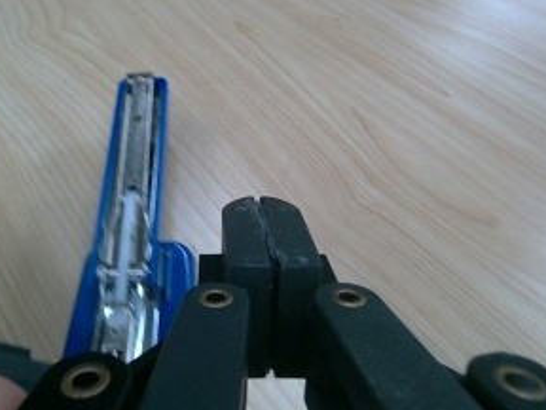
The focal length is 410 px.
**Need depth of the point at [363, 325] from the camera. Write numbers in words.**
Sixty-seven millimetres.

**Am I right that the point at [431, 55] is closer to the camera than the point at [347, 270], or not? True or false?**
False.

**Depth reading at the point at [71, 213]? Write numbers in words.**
One hundred ninety-eight millimetres.

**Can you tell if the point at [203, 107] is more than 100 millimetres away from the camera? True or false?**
True.

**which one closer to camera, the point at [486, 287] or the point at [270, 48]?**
The point at [486, 287].

